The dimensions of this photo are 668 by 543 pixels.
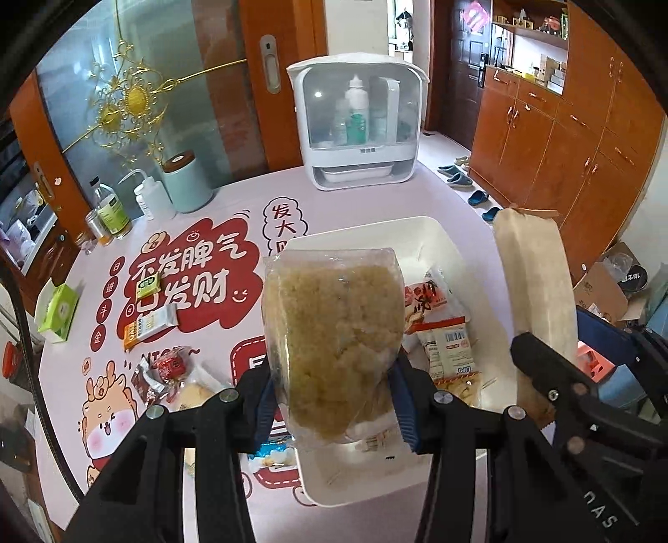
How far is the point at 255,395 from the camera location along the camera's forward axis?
0.08 metres

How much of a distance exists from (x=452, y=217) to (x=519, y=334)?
1.408ft

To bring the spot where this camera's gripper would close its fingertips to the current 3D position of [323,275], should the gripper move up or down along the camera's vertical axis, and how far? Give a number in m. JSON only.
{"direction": "up", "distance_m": 0.038}

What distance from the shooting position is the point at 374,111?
0.42 meters

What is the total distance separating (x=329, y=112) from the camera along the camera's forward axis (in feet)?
1.35

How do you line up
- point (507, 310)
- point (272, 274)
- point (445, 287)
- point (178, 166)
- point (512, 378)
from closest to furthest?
point (272, 274) < point (512, 378) < point (445, 287) < point (507, 310) < point (178, 166)

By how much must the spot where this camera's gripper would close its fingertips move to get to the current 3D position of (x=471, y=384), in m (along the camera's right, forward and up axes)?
(0.162, 0.121, -0.083)

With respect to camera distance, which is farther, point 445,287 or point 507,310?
point 507,310

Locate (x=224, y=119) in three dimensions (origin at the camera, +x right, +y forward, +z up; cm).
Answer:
(-27.0, 50.8, 41.0)

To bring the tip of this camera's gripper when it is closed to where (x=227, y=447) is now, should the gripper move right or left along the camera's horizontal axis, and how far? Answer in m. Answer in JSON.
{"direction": "left", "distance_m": 0.028}

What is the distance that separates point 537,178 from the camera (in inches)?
46.10

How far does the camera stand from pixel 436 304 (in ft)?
0.96

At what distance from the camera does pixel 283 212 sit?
0.50 meters

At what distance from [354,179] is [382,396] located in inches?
19.79

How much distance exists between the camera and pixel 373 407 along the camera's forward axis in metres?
0.10

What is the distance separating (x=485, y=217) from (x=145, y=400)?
1928 millimetres

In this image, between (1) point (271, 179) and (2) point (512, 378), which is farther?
(1) point (271, 179)

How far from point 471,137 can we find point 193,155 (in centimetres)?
272.1

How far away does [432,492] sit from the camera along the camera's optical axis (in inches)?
1.70

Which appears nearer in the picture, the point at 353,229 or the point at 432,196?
the point at 353,229

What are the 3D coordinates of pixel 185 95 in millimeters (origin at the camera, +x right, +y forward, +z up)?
(-351, 416, 448)

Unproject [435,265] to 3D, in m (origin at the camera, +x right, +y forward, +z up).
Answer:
(0.154, 0.363, 0.027)

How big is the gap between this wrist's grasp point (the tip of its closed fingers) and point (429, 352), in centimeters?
18.0

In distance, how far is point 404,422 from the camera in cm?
7.8

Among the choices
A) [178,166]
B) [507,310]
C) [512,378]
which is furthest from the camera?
[178,166]

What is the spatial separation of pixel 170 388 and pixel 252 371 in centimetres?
28.3

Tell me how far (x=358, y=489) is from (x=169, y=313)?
0.36 meters
